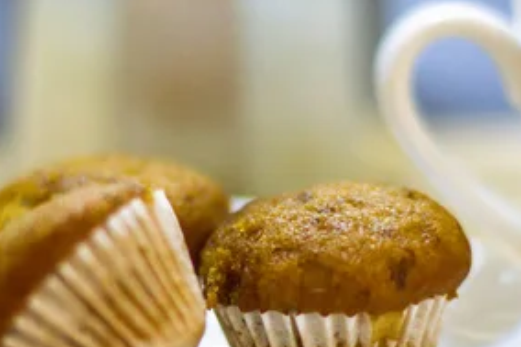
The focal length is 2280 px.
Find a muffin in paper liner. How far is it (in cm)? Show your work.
Pixel: (336, 296)
Opposite edges: (226, 336), (468, 243)
Size in the image = √((468 − 226)² + (336 − 243)²) = 259 px
True size ≈ 4.7 cm
Depth = focal length × true size / size in the image = 2280 × 4.7 / 259 = 41.4 cm
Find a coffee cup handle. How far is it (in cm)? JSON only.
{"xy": [432, 153], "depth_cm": 49.0}
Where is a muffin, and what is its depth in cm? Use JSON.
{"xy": [72, 318], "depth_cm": 38.6}
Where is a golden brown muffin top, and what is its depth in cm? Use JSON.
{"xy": [110, 169], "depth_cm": 44.5}
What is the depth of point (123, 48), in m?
0.593
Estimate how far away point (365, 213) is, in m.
0.423
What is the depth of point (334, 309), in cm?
41.1
